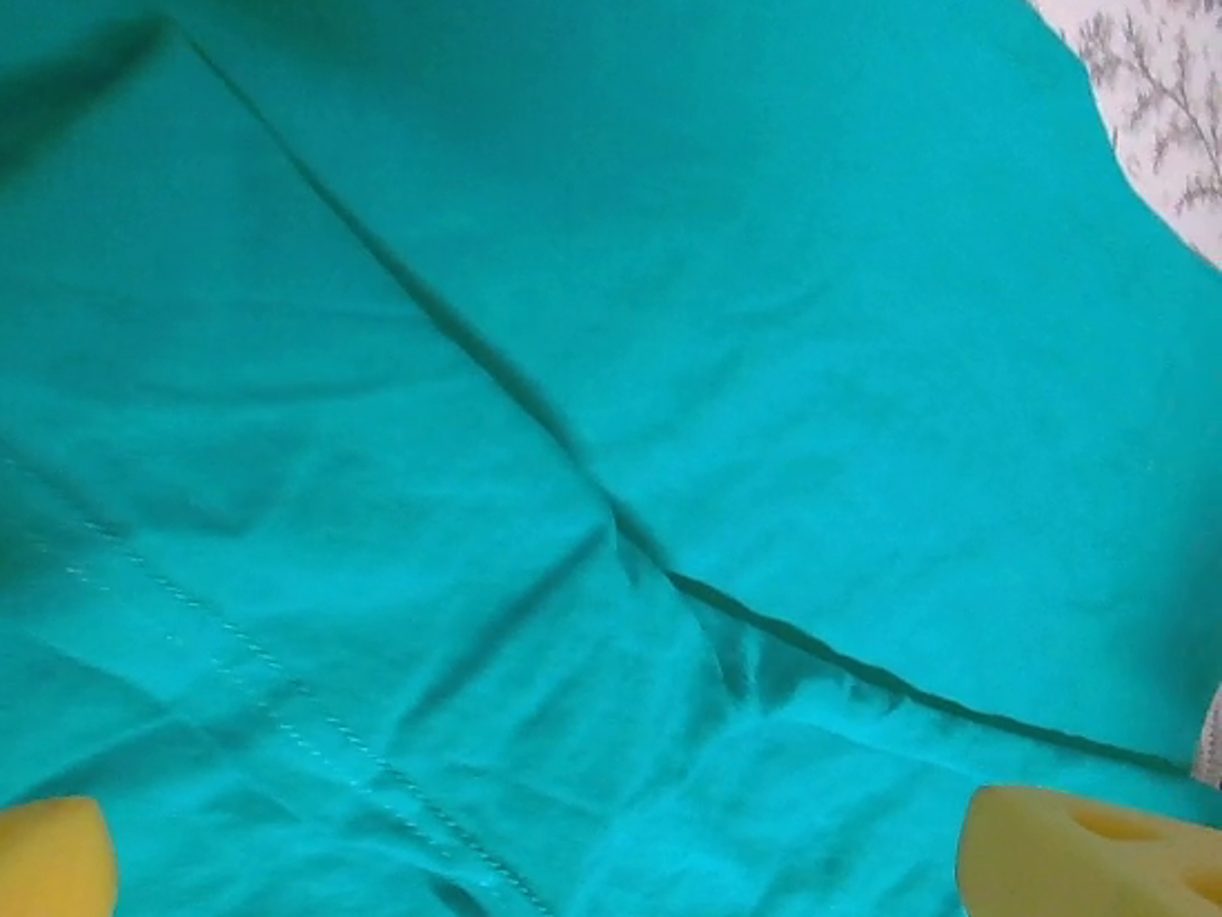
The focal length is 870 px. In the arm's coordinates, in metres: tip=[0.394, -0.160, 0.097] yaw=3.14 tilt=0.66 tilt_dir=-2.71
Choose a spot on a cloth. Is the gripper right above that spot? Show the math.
Cloth: at (466, 426)
Going straight down, the gripper lands at: (286, 643)
Offset right in the image ≈ 0.039 m
Offset up in the image ≈ 0.036 m
Image right, in the arm's axes = (cos(yaw), sin(yaw)) = (cos(3.14), sin(3.14)) = (-1.000, 0.002)
Image up, in the arm's axes = (-sin(yaw), cos(yaw)) = (-0.002, -1.000)
Move = offset right × image right + offset up × image up = 0.039 × (-1.000, 0.002) + 0.036 × (-0.002, -1.000) = (-0.039, -0.036) m
New position = tip + move = (0.394, -0.160) + (-0.039, -0.036) = (0.355, -0.196) m
Length of the move = √((-0.039)² + (-0.036)²) = 0.053 m
Lined up (within 0.02 m)? 0.053 ≥ 0.02, so no
